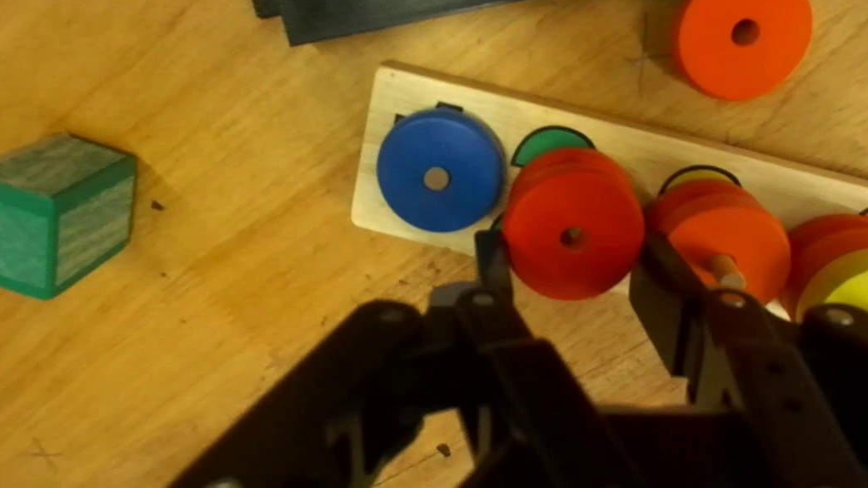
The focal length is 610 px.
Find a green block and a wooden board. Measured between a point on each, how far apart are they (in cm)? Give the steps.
Green block: at (9, 235), depth ≈ 17.9 cm
Wooden board: at (626, 150), depth ≈ 18.4 cm
Offset in the image plane ≈ 18.3 cm
Depth offset = 18.4 − 17.9 = 0.5 cm
Straight-line distance = √(offset in the image plane² + depth offset²) = √(18.3² + 0.5²) = 18.3 cm
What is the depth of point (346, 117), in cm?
19.9
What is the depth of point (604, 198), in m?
0.150
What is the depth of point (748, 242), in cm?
16.4
